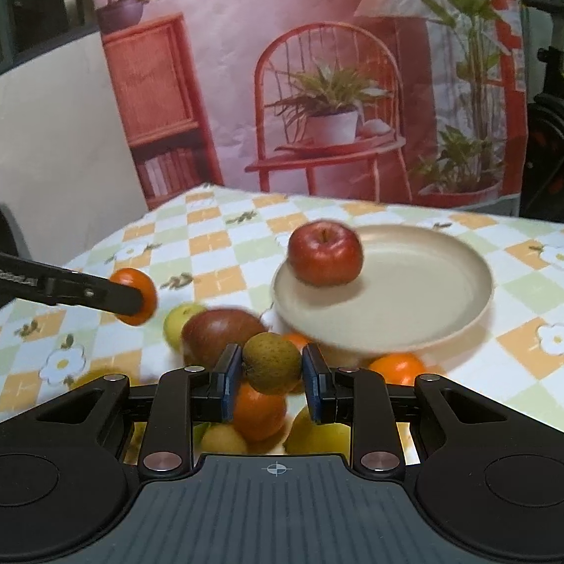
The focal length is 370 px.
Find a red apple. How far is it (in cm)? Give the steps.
Location: (326, 252)
Endpoints: (287, 253), (363, 253)
Apparent size = 363 - 287 = 76 px
True size: about 6.9 cm
Distance from the camera = focal length * true size / apparent size = 370 * 6.9 / 76 = 33.6 cm
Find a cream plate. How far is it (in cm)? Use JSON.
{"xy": [422, 287], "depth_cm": 32.2}
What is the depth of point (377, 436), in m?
0.07
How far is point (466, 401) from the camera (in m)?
0.07
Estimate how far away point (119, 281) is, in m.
0.23
